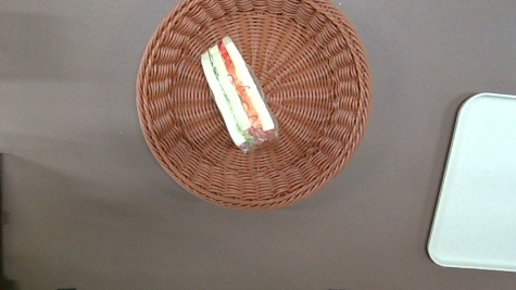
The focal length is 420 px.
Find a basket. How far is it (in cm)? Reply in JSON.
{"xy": [322, 155], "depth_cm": 56.9}
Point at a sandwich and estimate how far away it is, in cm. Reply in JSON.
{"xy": [237, 96], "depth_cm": 48.2}
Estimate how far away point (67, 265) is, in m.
0.642
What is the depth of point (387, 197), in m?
0.620
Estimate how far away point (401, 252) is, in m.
0.644
